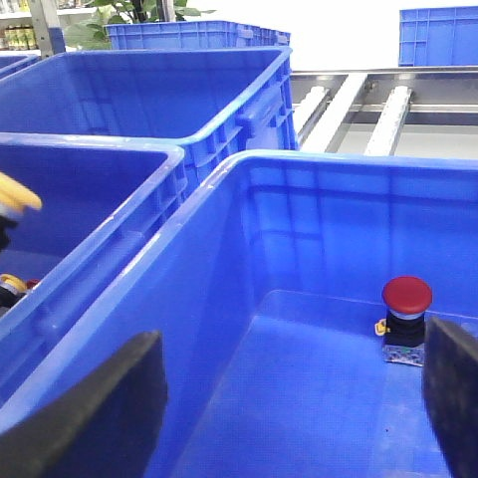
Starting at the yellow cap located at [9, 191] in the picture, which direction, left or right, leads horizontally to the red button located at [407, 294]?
Right.

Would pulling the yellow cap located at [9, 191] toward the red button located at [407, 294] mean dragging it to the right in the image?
Yes.

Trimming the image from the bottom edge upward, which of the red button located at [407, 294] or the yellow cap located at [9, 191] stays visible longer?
The yellow cap.

